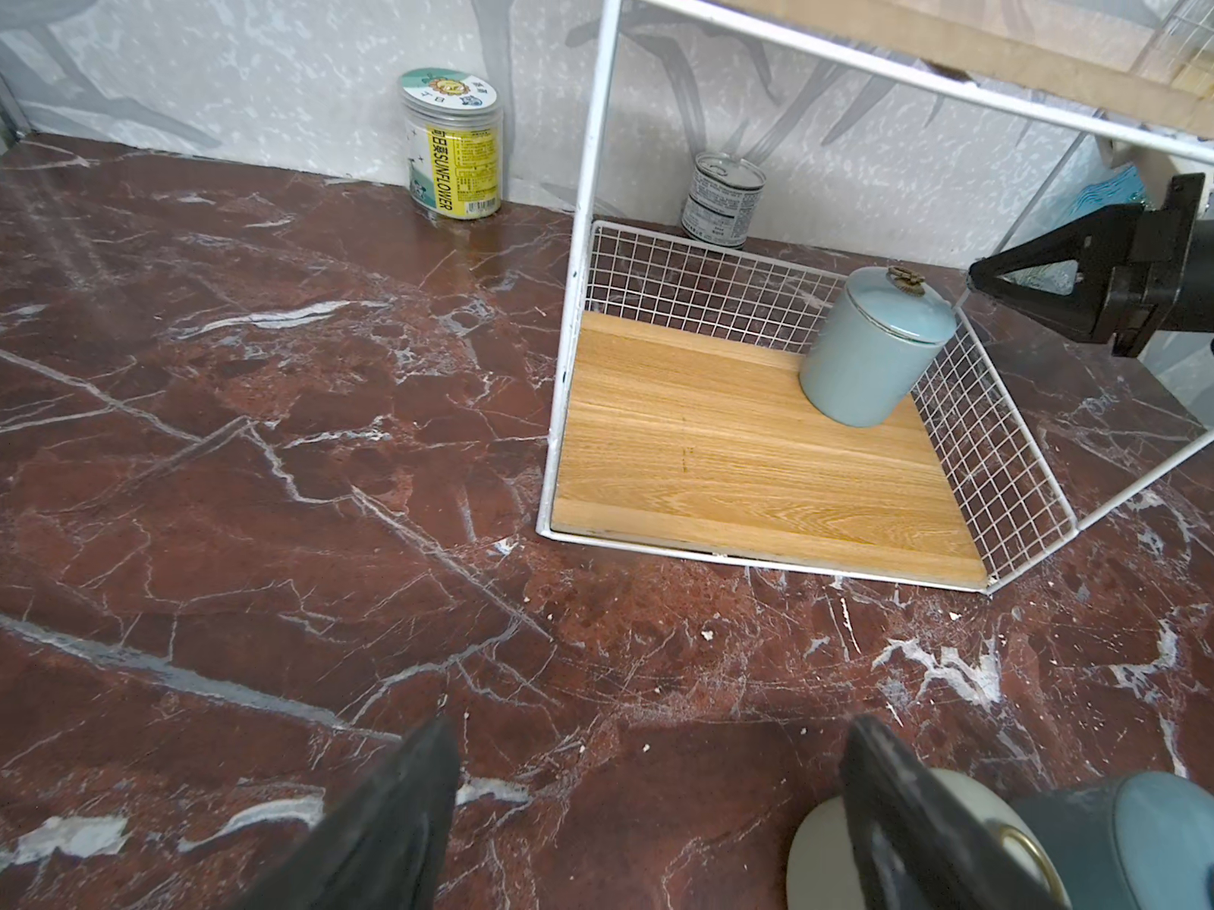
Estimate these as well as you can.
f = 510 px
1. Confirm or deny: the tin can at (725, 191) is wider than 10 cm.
Nope
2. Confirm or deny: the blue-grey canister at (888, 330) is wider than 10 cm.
Nope
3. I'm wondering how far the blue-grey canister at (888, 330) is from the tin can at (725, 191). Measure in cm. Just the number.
23.9
